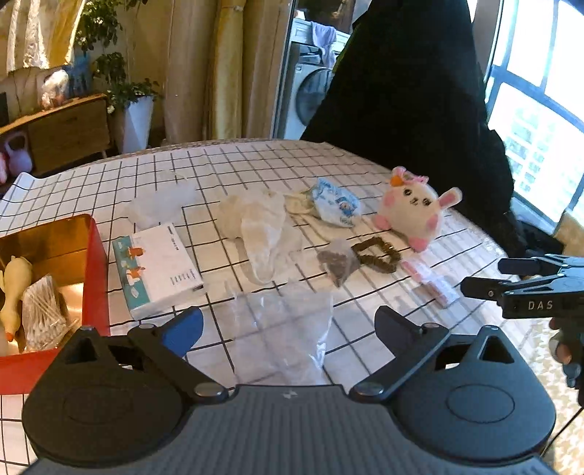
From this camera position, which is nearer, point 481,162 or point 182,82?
point 481,162

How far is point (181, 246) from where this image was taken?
0.982 ft

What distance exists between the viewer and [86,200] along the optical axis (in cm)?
37.4

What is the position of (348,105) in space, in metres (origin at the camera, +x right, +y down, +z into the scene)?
(0.167, -0.392, 0.696)

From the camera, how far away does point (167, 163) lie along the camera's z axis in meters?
0.499

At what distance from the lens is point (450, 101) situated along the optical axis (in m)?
0.550

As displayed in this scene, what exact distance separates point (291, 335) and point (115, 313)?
18.4 centimetres

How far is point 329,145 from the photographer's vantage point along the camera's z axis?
0.700 metres

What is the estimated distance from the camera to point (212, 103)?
142.4 cm

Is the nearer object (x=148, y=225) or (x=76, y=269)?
(x=76, y=269)

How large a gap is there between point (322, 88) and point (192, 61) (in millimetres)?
952

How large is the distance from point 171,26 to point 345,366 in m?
1.807

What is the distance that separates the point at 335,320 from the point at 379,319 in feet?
0.523

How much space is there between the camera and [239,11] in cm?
111.0

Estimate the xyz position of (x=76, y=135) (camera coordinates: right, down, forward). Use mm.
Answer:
(-1202, -611, 1100)

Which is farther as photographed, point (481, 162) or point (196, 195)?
point (481, 162)

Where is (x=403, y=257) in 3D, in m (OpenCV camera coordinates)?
(0.166, 0.021, 0.375)

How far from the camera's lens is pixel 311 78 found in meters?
1.641

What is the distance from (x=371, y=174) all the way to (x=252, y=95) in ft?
4.000

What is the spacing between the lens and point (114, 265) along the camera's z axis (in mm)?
284

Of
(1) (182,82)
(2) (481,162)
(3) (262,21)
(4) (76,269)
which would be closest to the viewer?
(4) (76,269)

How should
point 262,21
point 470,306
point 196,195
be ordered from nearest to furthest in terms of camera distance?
point 470,306, point 196,195, point 262,21

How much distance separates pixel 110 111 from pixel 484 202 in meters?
1.754
